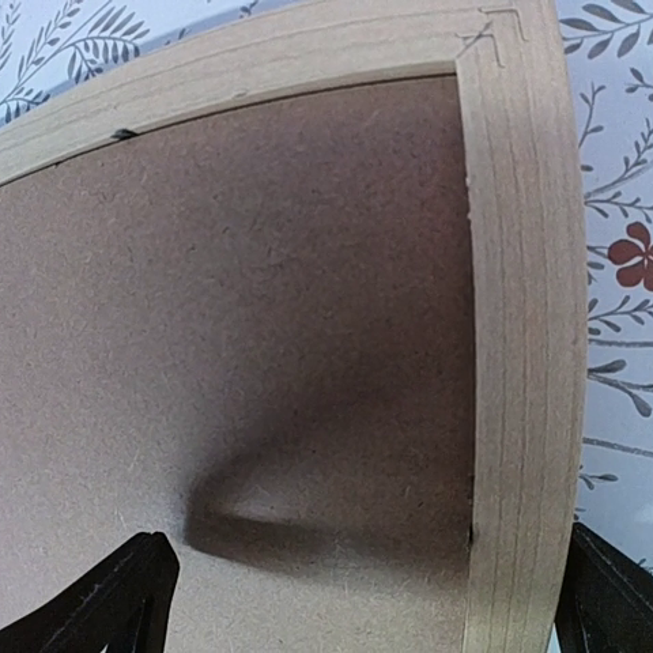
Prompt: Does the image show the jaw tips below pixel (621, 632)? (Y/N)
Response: N.

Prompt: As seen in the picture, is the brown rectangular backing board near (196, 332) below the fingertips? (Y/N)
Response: N.

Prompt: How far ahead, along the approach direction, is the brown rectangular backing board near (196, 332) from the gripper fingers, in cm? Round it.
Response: Looking down the gripper's axis, the fingertips are behind the brown rectangular backing board near (196, 332) by 3cm.

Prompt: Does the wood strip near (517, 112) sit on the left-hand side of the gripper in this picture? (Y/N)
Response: N

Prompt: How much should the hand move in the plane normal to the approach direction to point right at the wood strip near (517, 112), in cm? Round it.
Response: To center the wood strip near (517, 112) on the tool axis, the gripper moves 3cm to the right and 9cm up.

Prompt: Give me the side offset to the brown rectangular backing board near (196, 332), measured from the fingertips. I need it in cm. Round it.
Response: The lateral offset of the brown rectangular backing board near (196, 332) from the gripper fingertips is 4cm to the left.

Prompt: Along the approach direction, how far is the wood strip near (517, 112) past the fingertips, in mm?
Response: Projected onto the approach axis, the distance from the fingertips to the wood strip near (517, 112) comes to 23mm.

